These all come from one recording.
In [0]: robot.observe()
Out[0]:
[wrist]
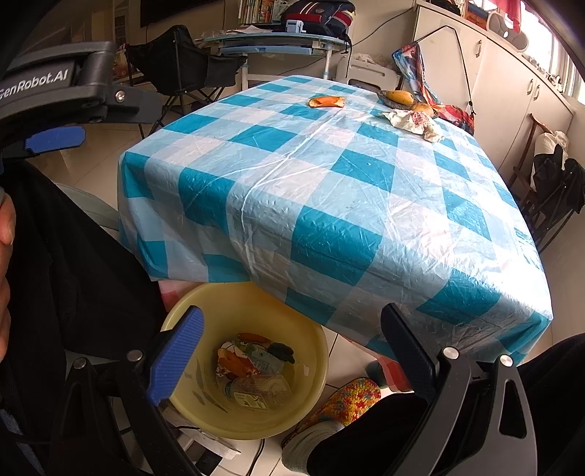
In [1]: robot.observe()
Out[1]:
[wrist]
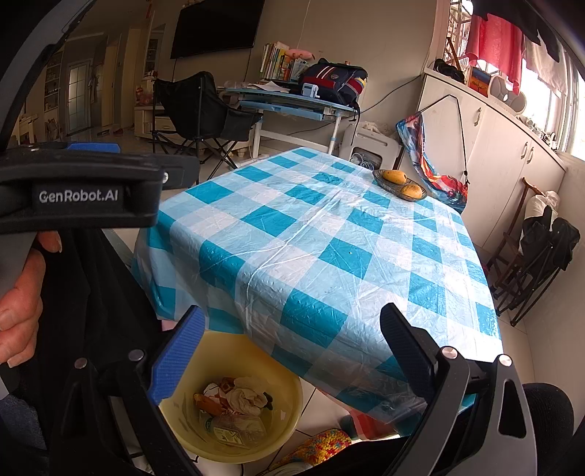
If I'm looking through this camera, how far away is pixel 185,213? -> 10.3 inches.
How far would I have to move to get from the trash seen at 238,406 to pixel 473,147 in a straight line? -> 61.7 inches.
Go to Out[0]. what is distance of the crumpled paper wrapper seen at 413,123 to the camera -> 10.7 inches.
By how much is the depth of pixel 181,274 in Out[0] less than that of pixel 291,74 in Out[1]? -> 39.4 inches.
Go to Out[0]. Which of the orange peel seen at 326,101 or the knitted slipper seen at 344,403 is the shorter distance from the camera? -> The orange peel.
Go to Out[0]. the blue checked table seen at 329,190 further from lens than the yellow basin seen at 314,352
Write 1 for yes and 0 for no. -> 0
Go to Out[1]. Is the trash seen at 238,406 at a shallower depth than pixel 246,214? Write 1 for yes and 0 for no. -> 0
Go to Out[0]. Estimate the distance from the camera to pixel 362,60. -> 35.7 inches.
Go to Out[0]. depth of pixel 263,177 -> 6.4 inches.
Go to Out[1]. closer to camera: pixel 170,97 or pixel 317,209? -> Pixel 317,209.
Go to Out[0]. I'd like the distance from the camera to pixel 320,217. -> 5.6 inches.
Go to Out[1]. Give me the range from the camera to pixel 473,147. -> 35.4 inches.
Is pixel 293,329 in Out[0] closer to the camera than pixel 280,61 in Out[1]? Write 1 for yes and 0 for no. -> 1
